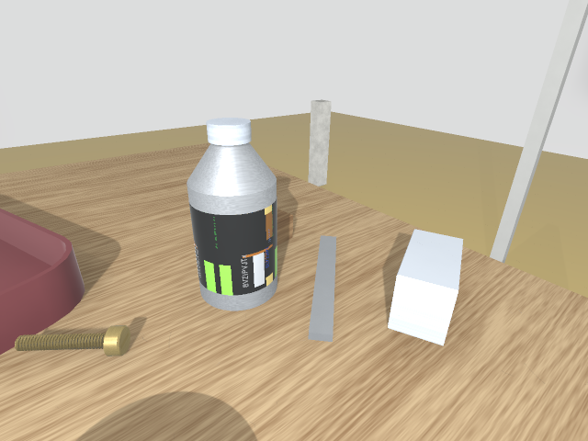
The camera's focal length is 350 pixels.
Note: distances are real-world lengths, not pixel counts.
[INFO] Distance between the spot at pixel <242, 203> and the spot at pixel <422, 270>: 131 millimeters
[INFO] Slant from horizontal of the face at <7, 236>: 89 deg
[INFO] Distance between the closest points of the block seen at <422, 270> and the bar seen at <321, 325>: 40 millimeters
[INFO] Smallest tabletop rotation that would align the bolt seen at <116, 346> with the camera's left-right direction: 3 deg
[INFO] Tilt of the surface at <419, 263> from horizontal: 0 deg
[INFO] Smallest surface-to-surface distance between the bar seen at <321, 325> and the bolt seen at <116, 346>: 121 millimeters
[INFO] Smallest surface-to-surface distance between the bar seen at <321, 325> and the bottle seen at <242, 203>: 32 millimeters
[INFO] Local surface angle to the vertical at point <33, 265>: 90 deg
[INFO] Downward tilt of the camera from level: 26 deg
